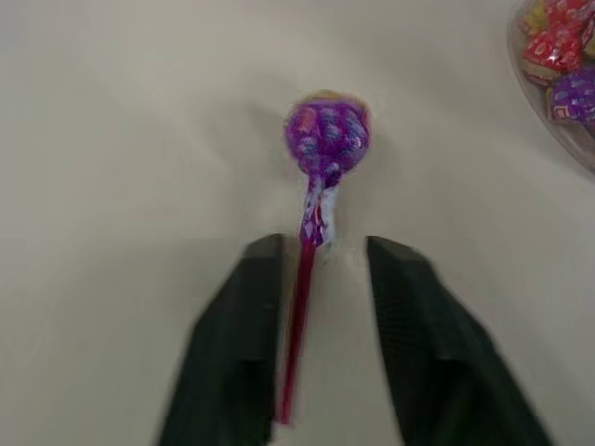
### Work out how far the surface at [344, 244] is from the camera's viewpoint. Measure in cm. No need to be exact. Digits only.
11

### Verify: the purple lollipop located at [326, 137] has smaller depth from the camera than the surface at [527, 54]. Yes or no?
Yes.

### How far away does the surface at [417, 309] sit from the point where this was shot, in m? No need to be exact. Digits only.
0.07

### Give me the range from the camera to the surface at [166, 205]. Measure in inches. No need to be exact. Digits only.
4

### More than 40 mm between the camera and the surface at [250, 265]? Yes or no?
Yes.

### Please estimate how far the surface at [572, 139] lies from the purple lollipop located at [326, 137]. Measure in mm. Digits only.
132

